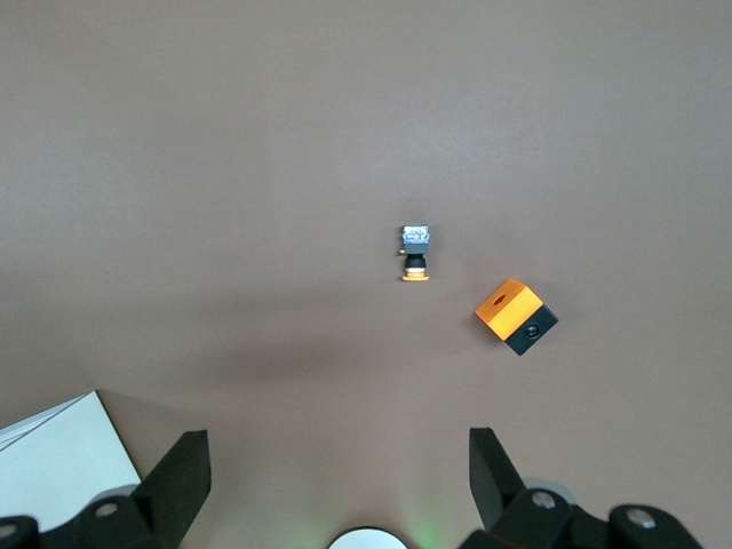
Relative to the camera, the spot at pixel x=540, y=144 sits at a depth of 613 mm.
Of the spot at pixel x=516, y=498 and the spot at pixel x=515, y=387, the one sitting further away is the spot at pixel x=515, y=387.
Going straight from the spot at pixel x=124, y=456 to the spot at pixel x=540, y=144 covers 770 mm.
